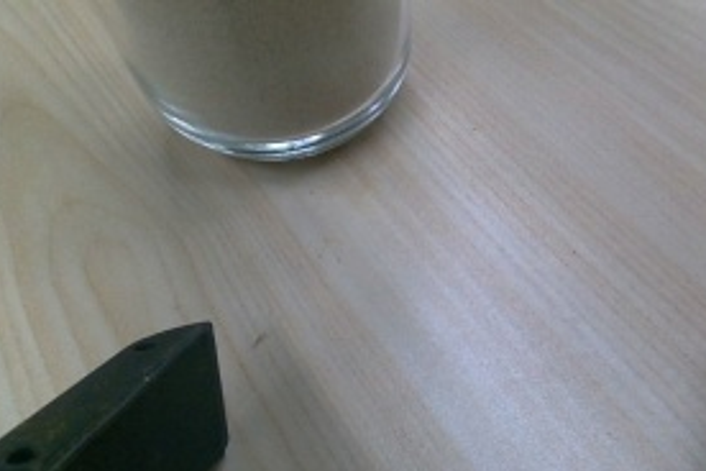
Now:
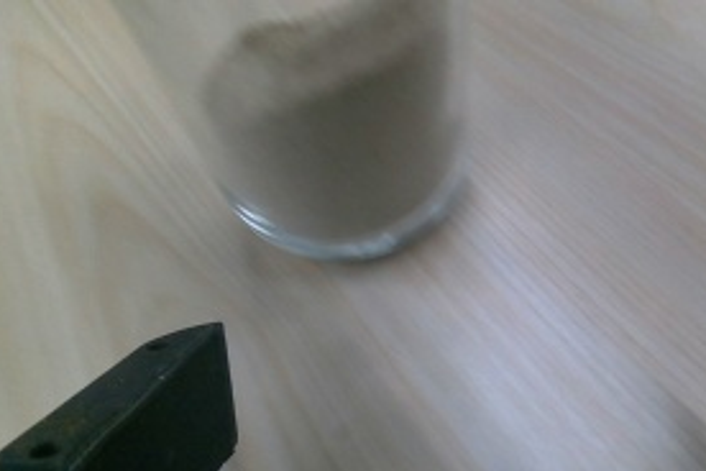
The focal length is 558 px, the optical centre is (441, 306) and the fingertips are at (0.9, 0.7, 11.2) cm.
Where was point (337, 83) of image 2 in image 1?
out of view
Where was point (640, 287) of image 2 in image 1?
[591, 205]
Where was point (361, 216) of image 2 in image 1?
[289, 114]
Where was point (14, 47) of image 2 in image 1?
out of view
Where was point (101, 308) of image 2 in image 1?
[3, 212]
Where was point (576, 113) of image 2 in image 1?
[527, 27]
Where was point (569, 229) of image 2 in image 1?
[515, 141]
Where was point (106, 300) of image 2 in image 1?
[9, 204]
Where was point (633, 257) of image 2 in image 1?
[583, 173]
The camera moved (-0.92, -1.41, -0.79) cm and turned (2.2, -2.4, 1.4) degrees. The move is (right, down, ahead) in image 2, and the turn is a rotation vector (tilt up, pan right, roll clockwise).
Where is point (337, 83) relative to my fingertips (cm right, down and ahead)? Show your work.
In image 1: out of view, so can't triangulate
Depth ~ 10.6 cm
Right of the camera = (x - centre x) * depth / focal length = (337 - 441) * 10.6 / 558 = -2.0 cm
Down from the camera = (y - centre y) * depth / focal length = (83 - 306) * 10.6 / 558 = -4.2 cm
Offset = (right, down, depth) - fingertips = (-2.0, -4.2, 10.6) - (0.9, 0.7, 11.2) = (-2.9, -4.9, -0.6) cm
Would the fingertips close on that exact spot? no
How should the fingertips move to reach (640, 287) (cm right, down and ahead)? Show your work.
In image 1: (591, 205)
Lens distortion: small
With the camera's turn undone = (591, 205) rotated by (-2.2, 2.4, -1.4) degrees = (613, 222)
Disparity in y = 222 - 287 = -65 px
Pixels from centre = 222 - 306 = -84 px
Depth = (focal length * move down - pixels from centre * move ahead) / disparity = (558 * (-1.41) - (-84) * (-0.79)) / (-65) = (-786.78 - 66.36) / (-65) = -853.14 / (-65) = 13.1 cm
Right of the camera = (x - centre x) * depth / focal length = (640 - 441) * 13.1 / 558 = 4.7 cm
Down from the camera = (y - centre y) * depth / focal length = (287 - 306) * 13.1 / 558 = -0.4 cm
Offset = (right, down, depth) - fingertips = (4.7, -0.4, 13.1) - (0.9, 0.7, 11.2) = (3.8, -1.1, 1.9) cm
Would the fingertips close on that exact spot? no
